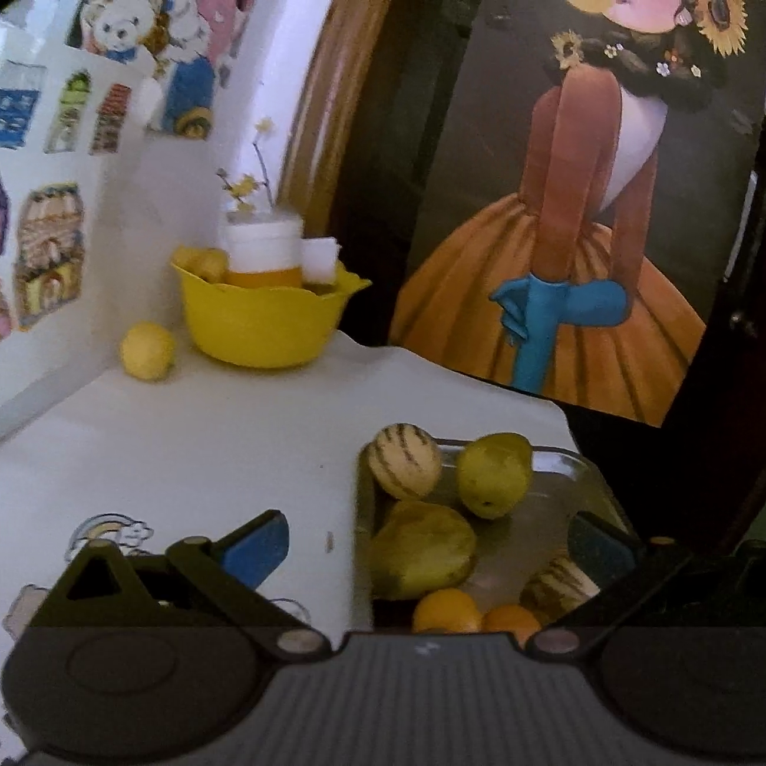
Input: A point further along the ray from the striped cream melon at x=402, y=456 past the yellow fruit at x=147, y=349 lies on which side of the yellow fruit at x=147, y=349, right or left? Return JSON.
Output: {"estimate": "left"}
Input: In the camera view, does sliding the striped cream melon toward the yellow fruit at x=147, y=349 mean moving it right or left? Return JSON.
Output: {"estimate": "left"}
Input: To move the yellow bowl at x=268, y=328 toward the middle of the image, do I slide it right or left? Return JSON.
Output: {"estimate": "right"}
